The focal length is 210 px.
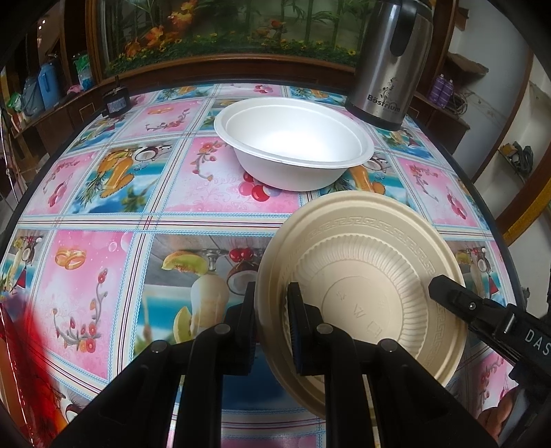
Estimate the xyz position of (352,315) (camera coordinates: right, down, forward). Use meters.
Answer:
(0.055, 0.056, 0.130)

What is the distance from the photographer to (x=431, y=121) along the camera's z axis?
0.851 metres

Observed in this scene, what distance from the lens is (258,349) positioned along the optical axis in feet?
0.377

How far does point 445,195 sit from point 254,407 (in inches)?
12.98

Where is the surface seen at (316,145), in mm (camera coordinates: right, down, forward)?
(49, -98, 219)

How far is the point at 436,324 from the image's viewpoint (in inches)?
4.02

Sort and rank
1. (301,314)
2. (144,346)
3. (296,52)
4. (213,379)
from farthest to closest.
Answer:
(296,52)
(144,346)
(301,314)
(213,379)

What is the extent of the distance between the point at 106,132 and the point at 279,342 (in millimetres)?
402

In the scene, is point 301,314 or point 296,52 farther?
point 296,52

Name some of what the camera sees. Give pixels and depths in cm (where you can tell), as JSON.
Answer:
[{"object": "bench", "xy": [103, 221], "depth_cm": 15.3}, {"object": "steel flask", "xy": [393, 59]}, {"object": "white bowl", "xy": [293, 148], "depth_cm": 22.3}, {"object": "beige plate", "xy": [362, 286], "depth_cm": 14.1}]

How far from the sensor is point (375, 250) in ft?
0.481

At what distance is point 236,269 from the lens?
143mm

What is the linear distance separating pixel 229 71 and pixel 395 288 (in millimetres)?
1093

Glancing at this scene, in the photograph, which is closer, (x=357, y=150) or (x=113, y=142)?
(x=357, y=150)

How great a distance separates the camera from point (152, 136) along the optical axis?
9.27 inches

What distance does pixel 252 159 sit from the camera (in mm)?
152

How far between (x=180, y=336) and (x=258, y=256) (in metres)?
0.077

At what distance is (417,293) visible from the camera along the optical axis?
126 mm
